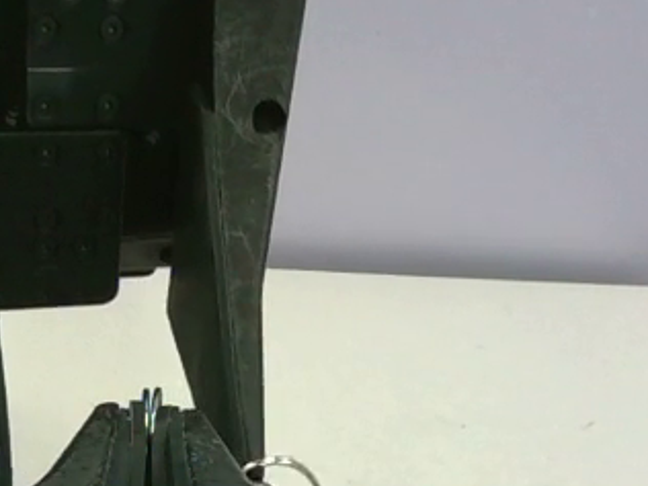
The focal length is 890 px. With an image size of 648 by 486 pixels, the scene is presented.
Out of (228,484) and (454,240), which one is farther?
(454,240)

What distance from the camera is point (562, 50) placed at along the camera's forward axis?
788 mm

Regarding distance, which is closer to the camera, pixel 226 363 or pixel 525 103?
pixel 226 363

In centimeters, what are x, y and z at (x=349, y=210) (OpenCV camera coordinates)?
(2.0, -2.8, 81.8)

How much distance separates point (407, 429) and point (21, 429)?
28.6cm

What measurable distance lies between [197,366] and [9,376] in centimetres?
44.9

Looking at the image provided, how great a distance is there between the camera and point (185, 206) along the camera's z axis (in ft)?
0.67

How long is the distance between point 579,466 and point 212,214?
0.59m

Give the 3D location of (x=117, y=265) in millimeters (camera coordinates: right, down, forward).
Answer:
(-53, 6, 226)

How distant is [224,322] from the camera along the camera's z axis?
180mm

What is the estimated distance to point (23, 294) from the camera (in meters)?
0.22

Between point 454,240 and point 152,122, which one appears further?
point 454,240

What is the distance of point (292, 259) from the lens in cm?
83.3

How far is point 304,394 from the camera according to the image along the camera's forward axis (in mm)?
676

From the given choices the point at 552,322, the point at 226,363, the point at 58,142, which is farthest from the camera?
the point at 552,322

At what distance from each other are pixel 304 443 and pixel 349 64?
0.30 meters

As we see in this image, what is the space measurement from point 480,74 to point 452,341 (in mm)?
223

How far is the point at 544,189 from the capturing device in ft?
2.87

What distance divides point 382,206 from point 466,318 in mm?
126

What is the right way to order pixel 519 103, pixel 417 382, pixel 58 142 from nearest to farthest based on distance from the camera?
pixel 58 142 → pixel 417 382 → pixel 519 103

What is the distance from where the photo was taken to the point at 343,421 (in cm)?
66.5

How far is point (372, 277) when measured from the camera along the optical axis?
83.9 centimetres

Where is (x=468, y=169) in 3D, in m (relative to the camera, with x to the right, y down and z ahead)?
(0.124, -0.064, 0.832)
